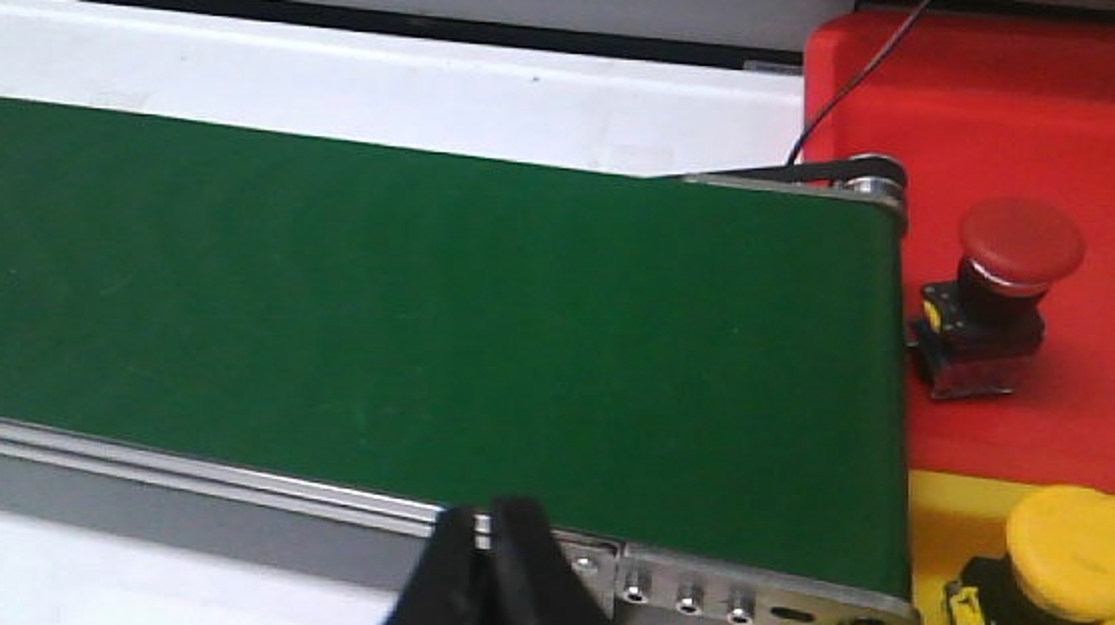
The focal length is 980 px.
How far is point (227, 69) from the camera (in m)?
0.540
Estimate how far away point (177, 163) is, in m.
0.387
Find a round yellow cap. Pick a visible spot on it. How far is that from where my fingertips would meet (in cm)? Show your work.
Where the fingertips would meet: at (504, 582), depth ≈ 11.7 cm
Round yellow cap: at (1067, 533), depth ≈ 26.2 cm
Forward = object depth - fingertip depth = 26.2 - 11.7 = 14.5 cm
Right of the fingertips ≈ 15.2 cm
Down from the fingertips ≈ 2.7 cm
Straight-line distance = √(forward² + right² + down²) = √(14.5² + 15.2² + 2.7²) = 21.2 cm
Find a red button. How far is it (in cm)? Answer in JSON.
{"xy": [1017, 239], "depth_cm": 33.0}
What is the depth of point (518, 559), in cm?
9.6
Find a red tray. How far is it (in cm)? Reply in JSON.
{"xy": [991, 105], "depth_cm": 48.1}
